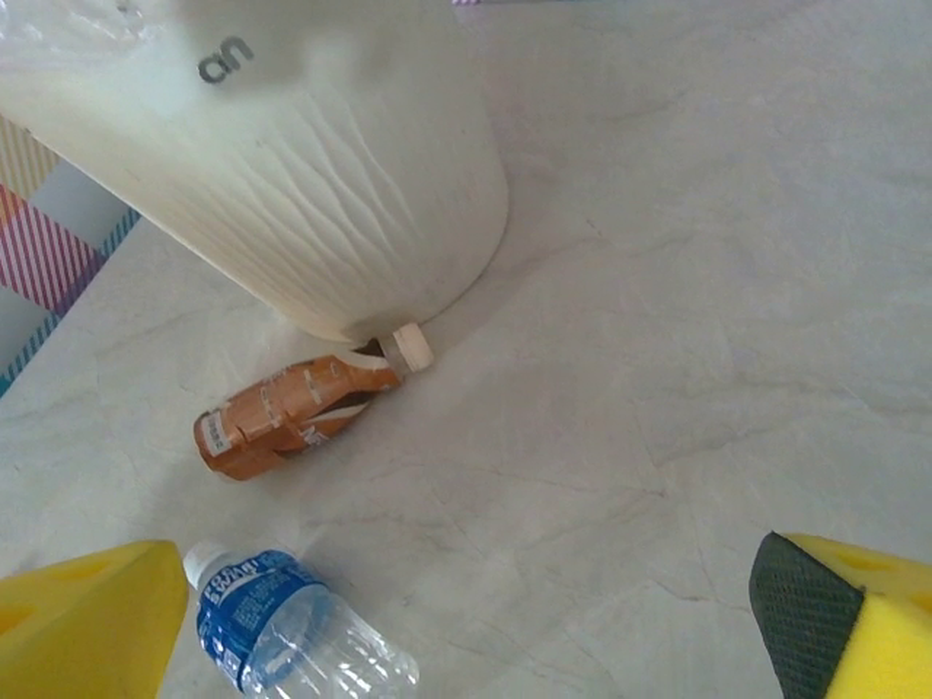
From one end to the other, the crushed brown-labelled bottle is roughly 6.4 in.
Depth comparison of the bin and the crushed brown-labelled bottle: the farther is the crushed brown-labelled bottle.
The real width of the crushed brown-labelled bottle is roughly 2.1 in.
